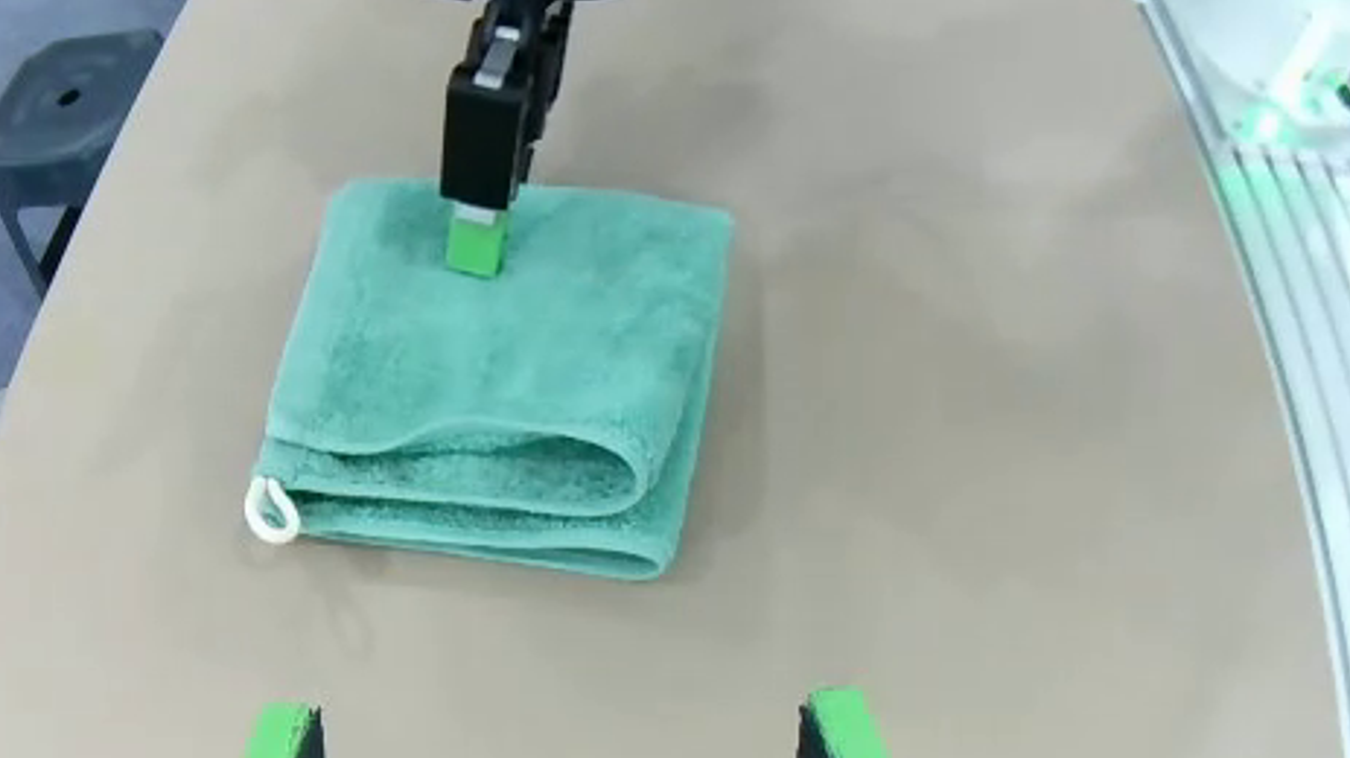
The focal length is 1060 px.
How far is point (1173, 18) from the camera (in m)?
0.721
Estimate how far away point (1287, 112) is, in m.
0.649
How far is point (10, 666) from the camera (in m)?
0.399
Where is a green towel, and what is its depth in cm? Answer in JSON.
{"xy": [511, 418], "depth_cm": 39.7}
